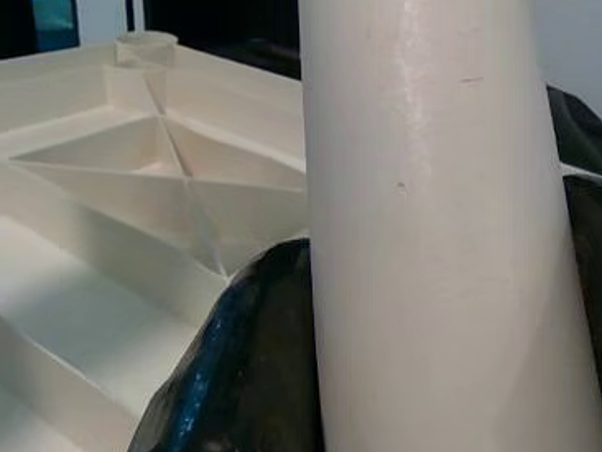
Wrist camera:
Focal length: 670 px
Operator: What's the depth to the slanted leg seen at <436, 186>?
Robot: 73 mm
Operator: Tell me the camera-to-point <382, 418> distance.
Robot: 72 mm
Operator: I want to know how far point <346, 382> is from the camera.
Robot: 75 mm
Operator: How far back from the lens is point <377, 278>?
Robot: 73 mm
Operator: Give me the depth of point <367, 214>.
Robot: 75 mm
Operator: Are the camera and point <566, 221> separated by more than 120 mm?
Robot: No
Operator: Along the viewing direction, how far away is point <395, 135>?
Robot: 75 mm
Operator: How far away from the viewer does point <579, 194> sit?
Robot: 81 mm
